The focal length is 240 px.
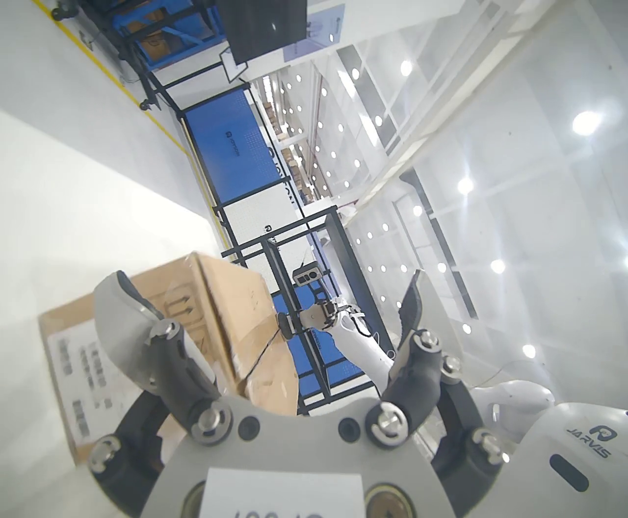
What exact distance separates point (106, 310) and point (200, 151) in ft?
12.452

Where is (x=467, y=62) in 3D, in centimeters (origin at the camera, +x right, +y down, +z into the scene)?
(262.4, -315.3, 340.3)

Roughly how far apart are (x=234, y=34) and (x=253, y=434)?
118.22 inches

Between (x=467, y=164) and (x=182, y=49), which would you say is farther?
(x=467, y=164)

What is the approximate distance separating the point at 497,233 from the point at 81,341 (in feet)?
18.872

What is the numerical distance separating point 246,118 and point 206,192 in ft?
3.893

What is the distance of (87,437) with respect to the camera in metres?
0.183

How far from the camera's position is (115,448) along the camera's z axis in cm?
6.6

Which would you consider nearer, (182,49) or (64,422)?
(64,422)

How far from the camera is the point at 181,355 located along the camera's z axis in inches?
3.01

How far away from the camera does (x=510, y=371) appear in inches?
180.56

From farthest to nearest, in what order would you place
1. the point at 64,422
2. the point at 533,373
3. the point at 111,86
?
the point at 533,373, the point at 111,86, the point at 64,422

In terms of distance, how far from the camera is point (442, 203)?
5125mm

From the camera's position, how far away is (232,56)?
2.374 meters

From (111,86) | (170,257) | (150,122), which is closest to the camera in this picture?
(170,257)

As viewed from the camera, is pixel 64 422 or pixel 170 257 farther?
pixel 170 257

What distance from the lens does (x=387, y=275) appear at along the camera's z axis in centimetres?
682.1

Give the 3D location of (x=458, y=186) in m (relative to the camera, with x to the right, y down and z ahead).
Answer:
(3.261, -1.586, 4.703)

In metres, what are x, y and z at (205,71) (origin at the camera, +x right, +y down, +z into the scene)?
(-1.122, -2.269, 2.656)

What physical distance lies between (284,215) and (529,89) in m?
4.397

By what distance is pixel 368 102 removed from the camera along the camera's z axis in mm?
4922

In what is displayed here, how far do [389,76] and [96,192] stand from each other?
560.9cm

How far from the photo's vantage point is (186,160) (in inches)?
115.84
